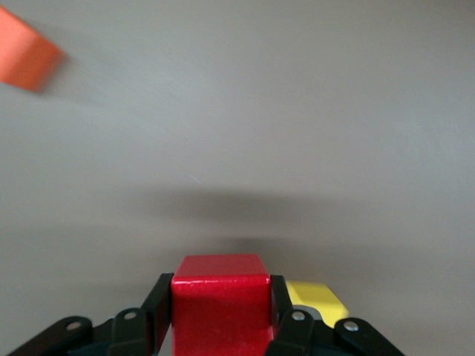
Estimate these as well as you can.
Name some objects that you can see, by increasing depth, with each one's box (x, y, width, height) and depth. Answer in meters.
orange block: [0, 6, 64, 85]; 0.240 m
yellow block: [286, 281, 62, 47]; 0.310 m

